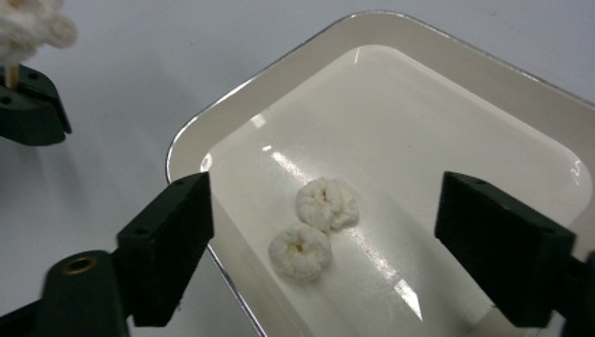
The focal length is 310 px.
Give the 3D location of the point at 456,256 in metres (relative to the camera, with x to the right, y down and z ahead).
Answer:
(0.045, 0.024, 0.085)

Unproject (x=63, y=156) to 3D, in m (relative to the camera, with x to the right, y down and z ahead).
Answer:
(-0.137, -0.008, 0.178)

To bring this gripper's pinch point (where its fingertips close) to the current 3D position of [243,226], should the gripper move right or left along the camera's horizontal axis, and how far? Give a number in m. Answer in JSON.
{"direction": "left", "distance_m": 0.032}

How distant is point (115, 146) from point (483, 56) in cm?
19.8

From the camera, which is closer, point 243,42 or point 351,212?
point 351,212

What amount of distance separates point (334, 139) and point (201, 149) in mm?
67

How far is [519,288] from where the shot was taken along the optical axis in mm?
63

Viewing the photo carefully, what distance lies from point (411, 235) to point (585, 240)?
56 mm

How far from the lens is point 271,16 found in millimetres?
215

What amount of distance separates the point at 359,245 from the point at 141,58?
198 mm

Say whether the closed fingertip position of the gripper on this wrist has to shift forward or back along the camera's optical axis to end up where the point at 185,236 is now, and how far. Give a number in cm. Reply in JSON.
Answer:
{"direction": "back", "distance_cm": 3.6}

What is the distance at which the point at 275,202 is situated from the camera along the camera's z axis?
138 mm

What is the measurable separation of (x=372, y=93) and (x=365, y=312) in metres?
0.107

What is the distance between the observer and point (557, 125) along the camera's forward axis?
127mm

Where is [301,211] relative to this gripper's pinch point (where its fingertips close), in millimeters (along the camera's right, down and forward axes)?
(-7, 10, 18)

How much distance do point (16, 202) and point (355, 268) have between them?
184 mm

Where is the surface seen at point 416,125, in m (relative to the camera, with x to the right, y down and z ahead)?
(0.058, -0.021, 0.147)

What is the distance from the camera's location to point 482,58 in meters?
0.140

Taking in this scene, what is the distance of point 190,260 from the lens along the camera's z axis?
79mm

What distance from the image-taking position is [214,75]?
19.4 centimetres

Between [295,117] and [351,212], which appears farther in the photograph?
[295,117]

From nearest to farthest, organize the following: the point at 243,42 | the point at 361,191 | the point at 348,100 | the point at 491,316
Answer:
the point at 491,316 → the point at 361,191 → the point at 348,100 → the point at 243,42

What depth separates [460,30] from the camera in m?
0.177

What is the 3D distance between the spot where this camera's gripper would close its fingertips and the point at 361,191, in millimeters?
29

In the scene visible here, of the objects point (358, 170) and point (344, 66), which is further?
point (344, 66)

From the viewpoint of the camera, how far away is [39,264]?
0.473ft

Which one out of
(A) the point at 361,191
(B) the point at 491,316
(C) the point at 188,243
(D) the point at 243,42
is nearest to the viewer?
(C) the point at 188,243
